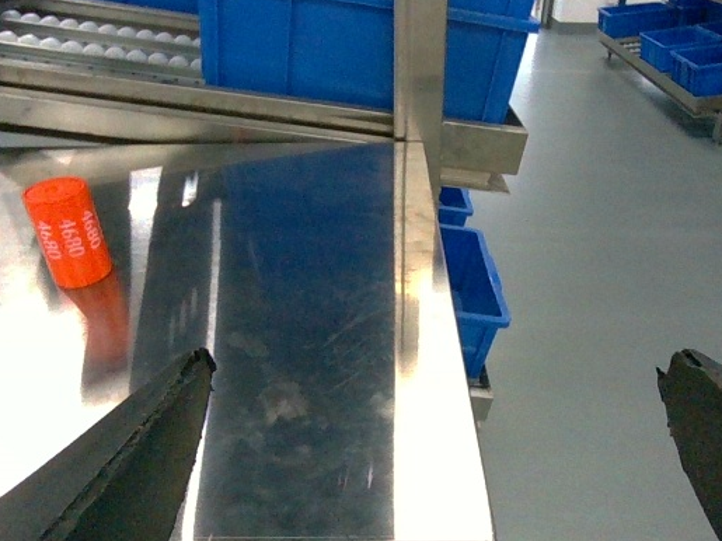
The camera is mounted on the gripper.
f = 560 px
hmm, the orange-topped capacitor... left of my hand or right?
Left!
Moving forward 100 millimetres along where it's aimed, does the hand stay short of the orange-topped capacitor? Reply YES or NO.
YES
